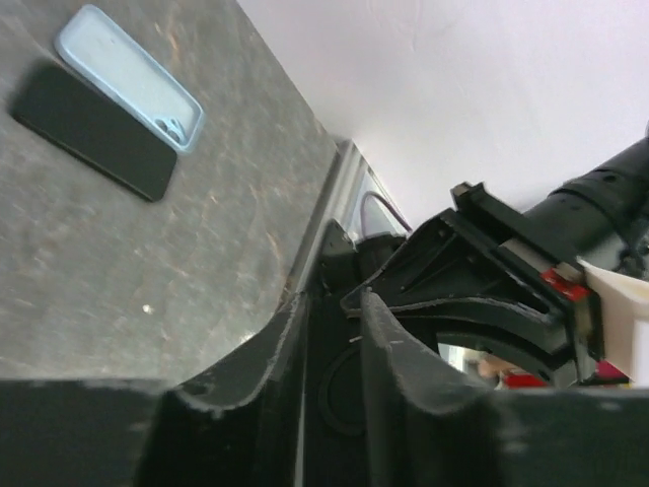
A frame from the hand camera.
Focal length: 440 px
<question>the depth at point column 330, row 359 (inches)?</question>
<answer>Depth: 9.6 in.</answer>
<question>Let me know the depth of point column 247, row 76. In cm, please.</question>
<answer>63.1 cm or so.</answer>
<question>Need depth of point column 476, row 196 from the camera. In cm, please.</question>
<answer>About 23.6 cm from the camera.</answer>
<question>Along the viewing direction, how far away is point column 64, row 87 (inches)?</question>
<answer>I'd estimate 15.7 in.</answer>
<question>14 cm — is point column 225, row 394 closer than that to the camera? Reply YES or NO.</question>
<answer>YES.</answer>
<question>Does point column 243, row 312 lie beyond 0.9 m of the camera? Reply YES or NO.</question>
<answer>NO.</answer>
